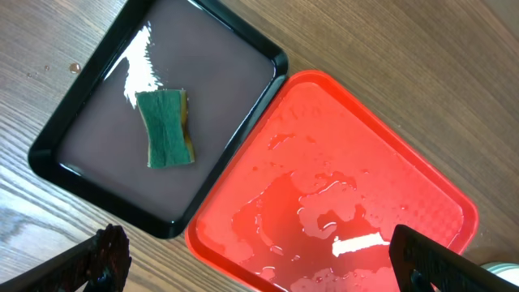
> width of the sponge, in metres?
0.044
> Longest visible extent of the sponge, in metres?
0.089
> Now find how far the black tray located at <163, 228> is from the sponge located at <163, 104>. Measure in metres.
0.157
